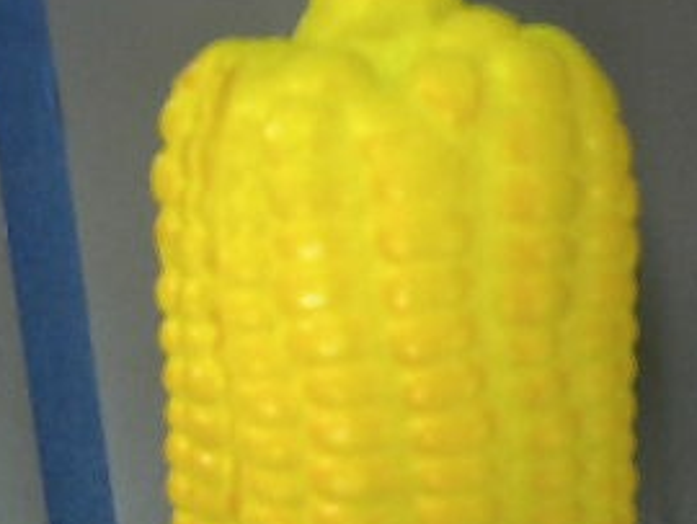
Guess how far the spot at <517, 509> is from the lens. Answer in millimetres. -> 116
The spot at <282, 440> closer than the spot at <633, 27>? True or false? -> true
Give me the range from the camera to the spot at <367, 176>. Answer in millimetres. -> 111
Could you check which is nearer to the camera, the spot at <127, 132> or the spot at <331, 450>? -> spot at <331, 450>
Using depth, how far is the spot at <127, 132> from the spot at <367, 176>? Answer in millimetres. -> 66
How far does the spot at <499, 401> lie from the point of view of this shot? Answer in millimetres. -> 115
